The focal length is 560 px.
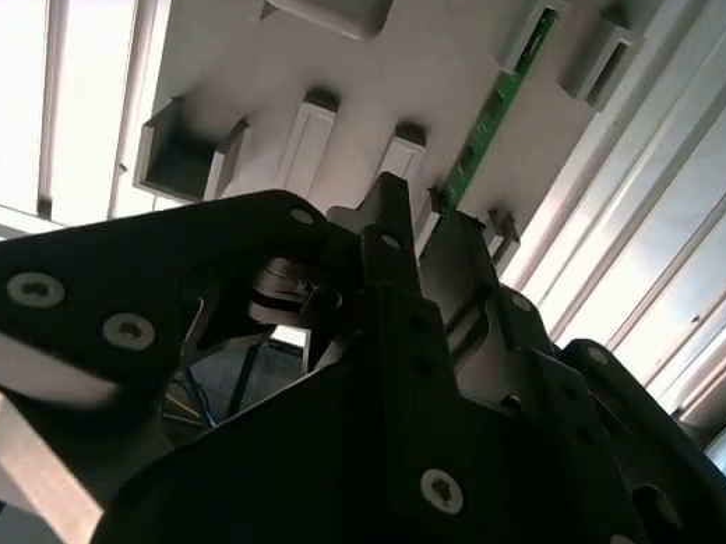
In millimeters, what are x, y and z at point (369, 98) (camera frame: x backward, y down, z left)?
(-268, -85, -3)

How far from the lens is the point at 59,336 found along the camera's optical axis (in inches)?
2.72

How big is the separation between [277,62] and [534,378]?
217mm

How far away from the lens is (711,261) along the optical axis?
316mm

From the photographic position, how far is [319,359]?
0.111 meters

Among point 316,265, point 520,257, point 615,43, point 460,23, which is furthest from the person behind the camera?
point 520,257

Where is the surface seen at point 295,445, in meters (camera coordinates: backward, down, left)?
(-0.073, 0.022, 0.009)

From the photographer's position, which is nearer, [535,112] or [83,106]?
[535,112]

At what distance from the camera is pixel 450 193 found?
27.9 cm

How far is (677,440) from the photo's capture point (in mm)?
104

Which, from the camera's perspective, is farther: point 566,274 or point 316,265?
point 566,274

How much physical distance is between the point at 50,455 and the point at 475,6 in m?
0.242

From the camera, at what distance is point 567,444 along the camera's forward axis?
0.265ft

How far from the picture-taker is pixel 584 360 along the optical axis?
0.118 m

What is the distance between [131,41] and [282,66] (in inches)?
2.97

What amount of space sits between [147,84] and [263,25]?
0.071 metres

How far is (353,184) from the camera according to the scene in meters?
0.295

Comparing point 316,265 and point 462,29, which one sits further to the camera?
point 462,29

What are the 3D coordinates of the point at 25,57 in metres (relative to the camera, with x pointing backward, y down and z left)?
(-0.276, -0.107, 0.168)

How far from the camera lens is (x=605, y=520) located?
0.071 m

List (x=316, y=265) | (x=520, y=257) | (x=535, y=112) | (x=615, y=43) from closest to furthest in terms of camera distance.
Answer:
(x=316, y=265), (x=615, y=43), (x=535, y=112), (x=520, y=257)

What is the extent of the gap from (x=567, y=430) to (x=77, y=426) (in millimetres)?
68

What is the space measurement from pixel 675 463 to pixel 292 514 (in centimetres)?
7.4
